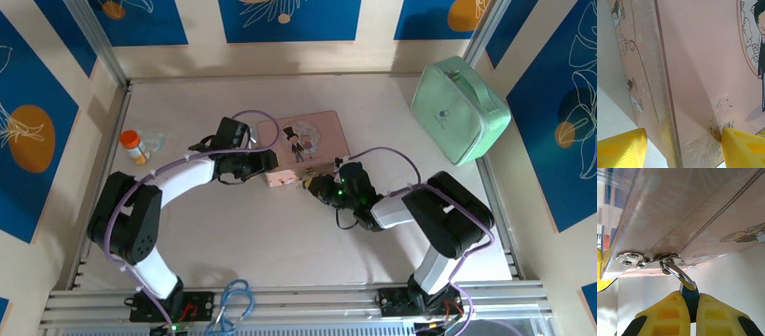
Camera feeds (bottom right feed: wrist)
> I'm wondering how far the pink box located at [702, 210] is from the padlock located at [692, 302]. In inches, please.
2.3 in
> Depth reading at the padlock located at [692, 302]? In inches, please.
3.2 in
> The pink box located at [702, 210] is less than 4 in from camera, true? Write 1 for yes and 0 for no.
1
> is point [719, 245] behind point [751, 226] depth-wise
Write 1 for yes and 0 for no.
1
> hey which is further back, point [674, 261] or point [728, 274]
Point [728, 274]
> How far is point [758, 240] from point [728, 274]? In inches, please.
1.6 in
> What's the camera depth reading for point [723, 284]? In inches, please.
4.6 in
